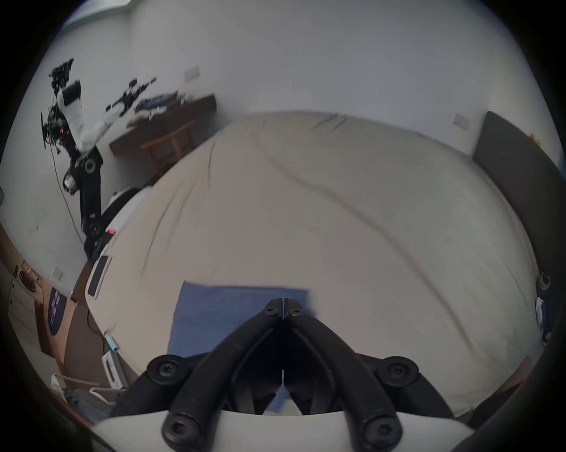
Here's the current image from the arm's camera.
**Question:** From the surface at <269, 244>, how far is the surface at <146, 229>? [millimeters]
**Answer:** 382 millimeters

**Question:** Let me know the depth of the surface at <268, 164>. [millimeters]
**Answer:** 551 millimeters

**Question:** I'd like the distance from the camera to the surface at <227, 267>. [millimeters]
**Answer:** 310 millimeters

**Question:** the depth at the surface at <263, 284>? [millimeters]
**Answer:** 286 millimeters

**Question:** Which is farther from the spot the photo was taken from, the surface at <146, 229> or the surface at <269, 244>?
**Answer:** The surface at <146, 229>

